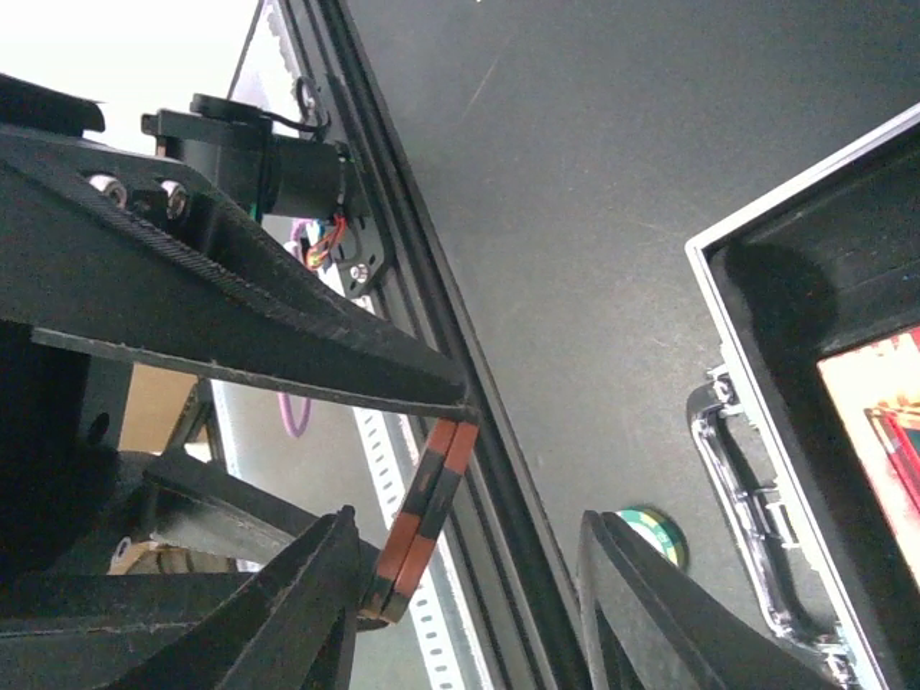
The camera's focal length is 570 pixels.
Is the case handle located at 732,483 found on the right side of the jaws from the camera's view?

yes

How far is it, along the gripper's heading, from the fingertips to the case handle located at 732,483?

approximately 107 mm

